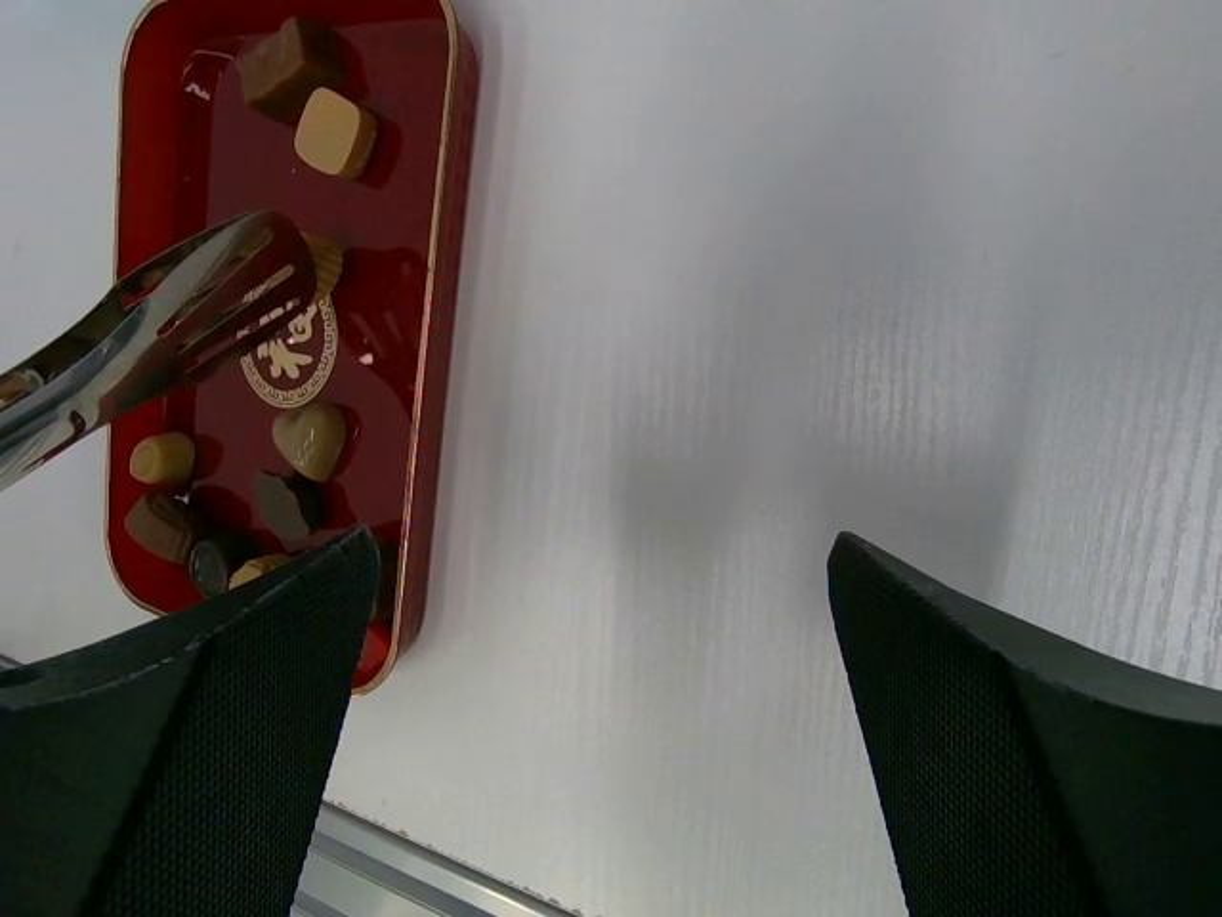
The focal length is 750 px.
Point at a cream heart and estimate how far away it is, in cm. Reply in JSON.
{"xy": [312, 434], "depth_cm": 26.5}
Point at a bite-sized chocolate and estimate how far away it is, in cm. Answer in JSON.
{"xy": [291, 501], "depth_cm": 26.7}
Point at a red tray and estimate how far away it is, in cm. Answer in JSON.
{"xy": [201, 161], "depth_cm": 29.9}
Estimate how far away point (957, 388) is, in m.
0.179
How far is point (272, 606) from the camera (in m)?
0.105
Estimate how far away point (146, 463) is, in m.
0.301
